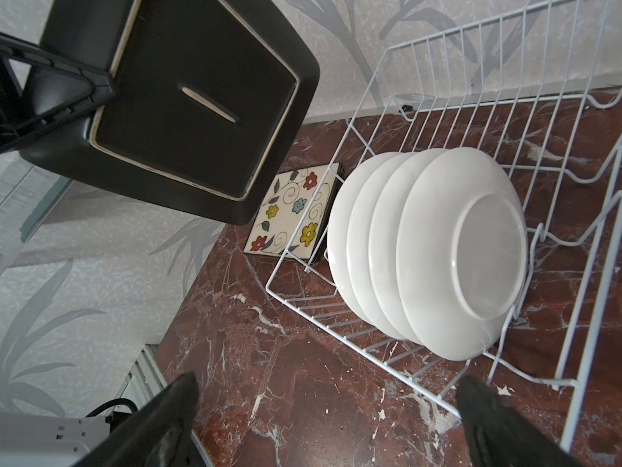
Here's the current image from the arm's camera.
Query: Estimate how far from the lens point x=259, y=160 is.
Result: ~28.0 centimetres
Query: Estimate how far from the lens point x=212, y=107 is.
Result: ~23.9 centimetres
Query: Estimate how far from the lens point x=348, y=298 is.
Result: ~27.9 centimetres
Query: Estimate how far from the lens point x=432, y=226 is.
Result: ~21.7 centimetres
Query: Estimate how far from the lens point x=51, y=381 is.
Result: ~63.3 centimetres
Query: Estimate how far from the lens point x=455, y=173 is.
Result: ~23.0 centimetres
